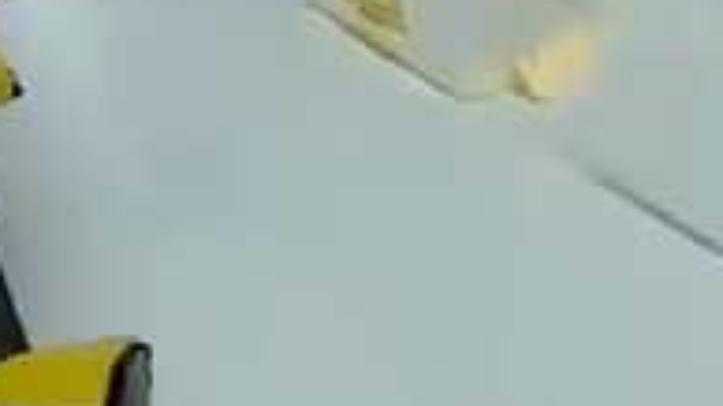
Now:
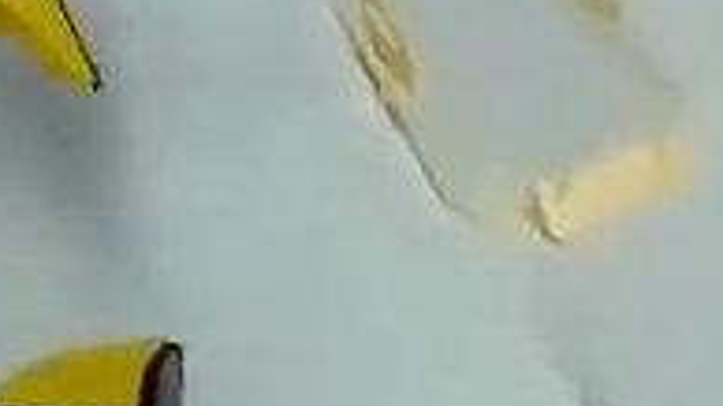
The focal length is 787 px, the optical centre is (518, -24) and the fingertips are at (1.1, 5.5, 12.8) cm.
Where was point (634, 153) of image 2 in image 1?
[578, 35]
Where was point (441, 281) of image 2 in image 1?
[468, 136]
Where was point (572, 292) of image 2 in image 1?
[561, 125]
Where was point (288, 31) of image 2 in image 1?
[279, 28]
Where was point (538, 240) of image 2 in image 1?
[524, 102]
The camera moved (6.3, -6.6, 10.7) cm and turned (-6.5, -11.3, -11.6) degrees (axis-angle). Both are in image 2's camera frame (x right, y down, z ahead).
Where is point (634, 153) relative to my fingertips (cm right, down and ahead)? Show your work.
Same point in image 1: (578, 35)
Lens distortion: small
Corrected for the turn = (578, 35) rotated by (6.5, 11.3, 11.6) degrees = (733, -26)
Disparity in y = -26 - 153 = -179 px
Pixels from centre = -26 - (-24) = -2 px
Depth = (focal length · move down - pixels from centre · move ahead) / disparity = (787 · (-6.6) - (-2) · 10.7) / (-179) = (-5194.2 - (-21.4)) / (-179) = -5172.8 / (-179) = 28.9 cm
Right of the camera ≈ 4.4 cm
Down from the camera ≈ 6.7 cm
Offset = (right, down, depth) - fingertips = (4.4, 6.7, 28.9) - (1.1, 5.5, 12.8) = (3.3, 1.2, 16.1) cm
Is that point where the fingertips would close? no
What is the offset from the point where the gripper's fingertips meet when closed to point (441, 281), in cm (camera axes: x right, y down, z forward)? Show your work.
Same point in image 1: (468, 136)
Lens distortion: large, but it mostly cancels out here
Corrected for the turn = (468, 136) rotated by (6.5, 11.3, 11.6) degrees = (601, 48)
Disparity in y = 48 - 281 = -233 px
Pixels from centre = 48 - (-24) = 72 px
Depth = (focal length · move down - pixels from centre · move ahead) / disparity = (787 · (-6.6) - 72 · 10.7) / (-233) = (-5194.2 - 770.4) / (-233) = -5964.6 / (-233) = 25.6 cm
Right of the camera ≈ -2.6 cm
Down from the camera ≈ 10.5 cm
Offset = (right, down, depth) - fingertips = (-2.6, 10.5, 25.6) - (1.1, 5.5, 12.8) = (-3.7, 5.0, 12.8) cm
Is that point where the fingertips would close? no
